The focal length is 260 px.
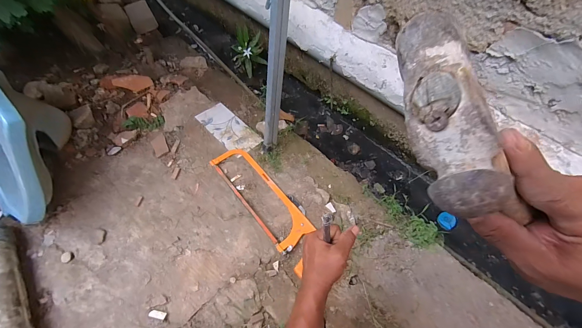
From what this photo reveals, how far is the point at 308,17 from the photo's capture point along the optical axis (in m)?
0.926

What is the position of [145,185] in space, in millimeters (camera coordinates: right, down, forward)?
(-448, 66, 816)

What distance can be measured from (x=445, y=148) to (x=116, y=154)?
99.6 centimetres

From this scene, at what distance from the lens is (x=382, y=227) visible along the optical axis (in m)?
0.726

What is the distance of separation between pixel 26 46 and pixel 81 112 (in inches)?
25.89

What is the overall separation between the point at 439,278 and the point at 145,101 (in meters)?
1.066

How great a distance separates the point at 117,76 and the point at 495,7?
3.851 ft

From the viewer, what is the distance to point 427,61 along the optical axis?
0.392 ft

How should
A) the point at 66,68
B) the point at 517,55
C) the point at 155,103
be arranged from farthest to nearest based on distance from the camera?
the point at 66,68 → the point at 155,103 → the point at 517,55

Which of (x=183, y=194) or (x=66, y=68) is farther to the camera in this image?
(x=66, y=68)

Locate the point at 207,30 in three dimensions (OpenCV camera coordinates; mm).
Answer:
(-453, -725, 1436)

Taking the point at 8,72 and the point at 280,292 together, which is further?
the point at 8,72

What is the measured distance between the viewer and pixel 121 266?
700 mm

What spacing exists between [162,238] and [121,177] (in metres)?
0.266

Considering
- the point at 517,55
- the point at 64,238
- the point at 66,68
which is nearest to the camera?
the point at 517,55

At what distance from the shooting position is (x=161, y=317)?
2.067 ft

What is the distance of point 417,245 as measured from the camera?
691 millimetres

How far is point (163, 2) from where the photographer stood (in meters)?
1.560

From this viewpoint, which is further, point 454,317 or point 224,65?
point 224,65

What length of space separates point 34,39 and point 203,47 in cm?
74.5

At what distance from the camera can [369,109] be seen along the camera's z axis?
93.7 cm

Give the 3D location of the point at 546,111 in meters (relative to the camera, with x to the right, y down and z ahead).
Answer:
(0.579, -0.118, 0.601)

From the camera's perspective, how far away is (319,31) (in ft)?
2.965
